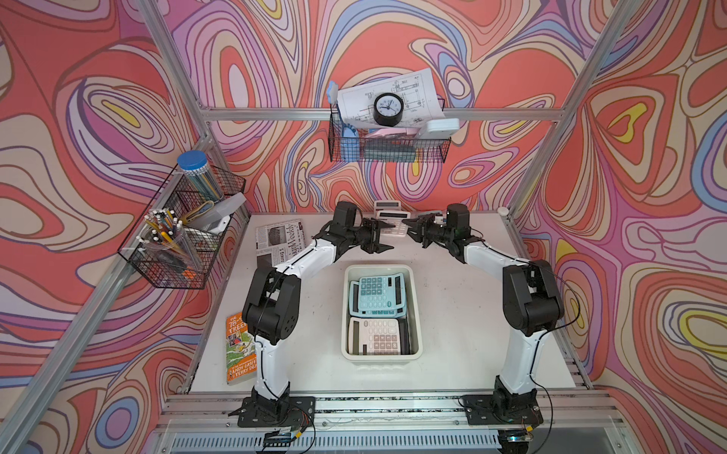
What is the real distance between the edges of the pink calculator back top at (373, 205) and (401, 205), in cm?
12.2
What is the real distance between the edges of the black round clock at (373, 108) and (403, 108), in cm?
8.6
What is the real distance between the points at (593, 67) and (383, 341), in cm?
98.5
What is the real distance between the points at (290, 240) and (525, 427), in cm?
93.1
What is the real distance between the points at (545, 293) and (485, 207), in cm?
77.6
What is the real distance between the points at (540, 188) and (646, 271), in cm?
48.4
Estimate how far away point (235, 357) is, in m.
0.796
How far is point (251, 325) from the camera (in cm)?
53.8
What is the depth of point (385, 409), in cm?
76.5
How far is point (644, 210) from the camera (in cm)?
67.2
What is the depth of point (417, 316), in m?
0.776
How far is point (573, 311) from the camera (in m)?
0.903
